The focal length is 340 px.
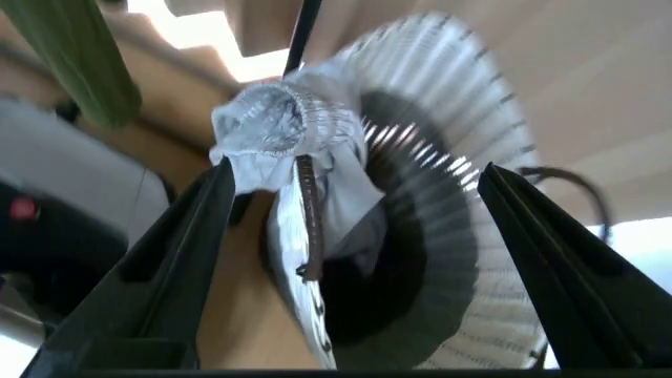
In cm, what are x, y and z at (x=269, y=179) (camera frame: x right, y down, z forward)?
(-7.1, -1.3, 37.5)

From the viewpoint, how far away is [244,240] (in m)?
0.722

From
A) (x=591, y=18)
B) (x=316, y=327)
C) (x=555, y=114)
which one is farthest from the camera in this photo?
(x=555, y=114)

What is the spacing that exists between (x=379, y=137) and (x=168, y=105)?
1.481 ft

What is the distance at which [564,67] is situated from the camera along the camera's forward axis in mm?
529

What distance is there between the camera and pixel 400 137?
25.24 inches

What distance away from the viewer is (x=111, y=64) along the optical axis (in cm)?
34.8

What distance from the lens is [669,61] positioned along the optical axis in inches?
18.38

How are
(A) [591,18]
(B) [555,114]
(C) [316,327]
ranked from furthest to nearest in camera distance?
(B) [555,114]
(A) [591,18]
(C) [316,327]

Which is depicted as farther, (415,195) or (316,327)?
(415,195)

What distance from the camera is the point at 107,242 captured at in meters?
0.437

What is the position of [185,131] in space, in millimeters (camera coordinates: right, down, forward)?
(-316, -125, 719)

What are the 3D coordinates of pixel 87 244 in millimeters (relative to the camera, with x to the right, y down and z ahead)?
(-318, 69, 433)

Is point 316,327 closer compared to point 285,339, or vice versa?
point 316,327

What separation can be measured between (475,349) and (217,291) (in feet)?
1.631

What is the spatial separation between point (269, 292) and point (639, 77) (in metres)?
0.745

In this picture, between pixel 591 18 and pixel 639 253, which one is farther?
pixel 639 253

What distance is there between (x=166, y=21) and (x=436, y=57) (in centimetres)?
60.2

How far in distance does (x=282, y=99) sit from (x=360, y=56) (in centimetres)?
19.5

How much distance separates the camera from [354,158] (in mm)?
254

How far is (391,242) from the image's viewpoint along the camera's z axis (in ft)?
2.364

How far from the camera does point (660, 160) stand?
60.6 centimetres

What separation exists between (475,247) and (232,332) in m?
0.499
